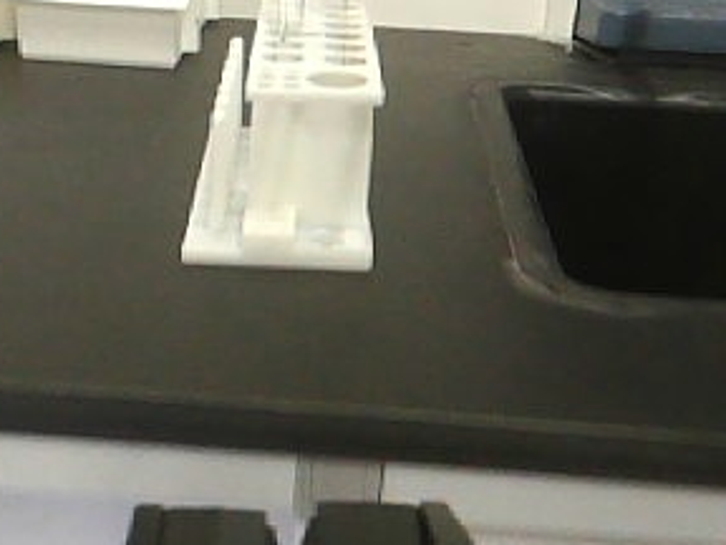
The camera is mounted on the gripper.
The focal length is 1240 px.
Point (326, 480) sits 531 millimeters from the camera.
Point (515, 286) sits 644 millimeters from the camera.
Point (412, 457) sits 519 millimeters from the camera.
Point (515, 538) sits 549 millimeters from the camera.
